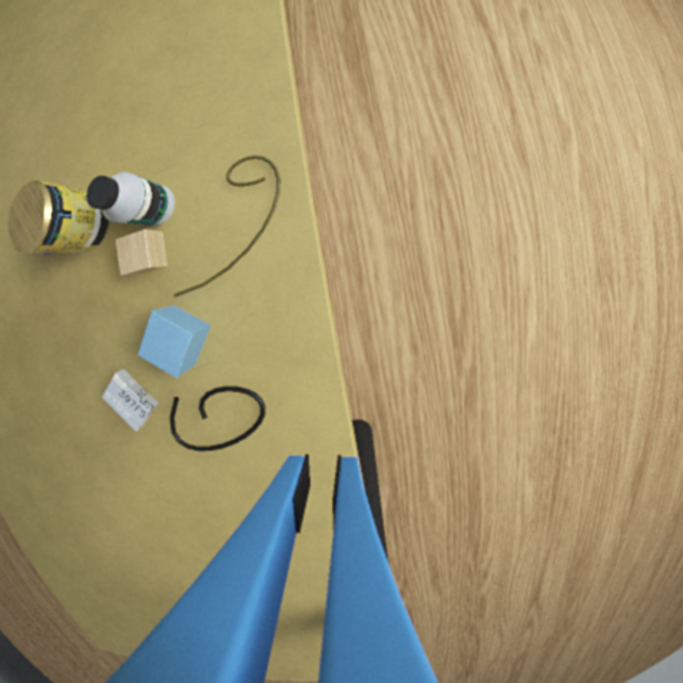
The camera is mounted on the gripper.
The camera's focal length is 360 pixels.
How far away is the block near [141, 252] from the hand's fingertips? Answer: 32.7 cm.
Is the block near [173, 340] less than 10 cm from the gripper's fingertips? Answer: No.
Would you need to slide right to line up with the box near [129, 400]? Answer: No.
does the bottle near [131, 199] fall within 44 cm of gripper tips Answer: Yes.
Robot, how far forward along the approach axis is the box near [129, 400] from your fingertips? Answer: 25.7 cm.
